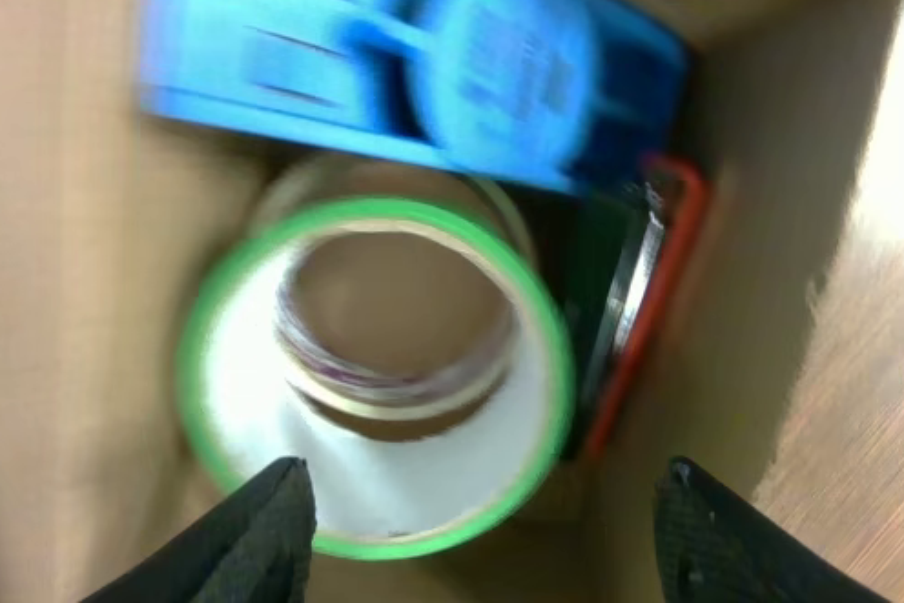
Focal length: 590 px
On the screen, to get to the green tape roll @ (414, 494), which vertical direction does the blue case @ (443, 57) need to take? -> Down.
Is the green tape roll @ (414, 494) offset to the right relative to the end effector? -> No.
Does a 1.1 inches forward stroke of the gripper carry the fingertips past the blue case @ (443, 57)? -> No.
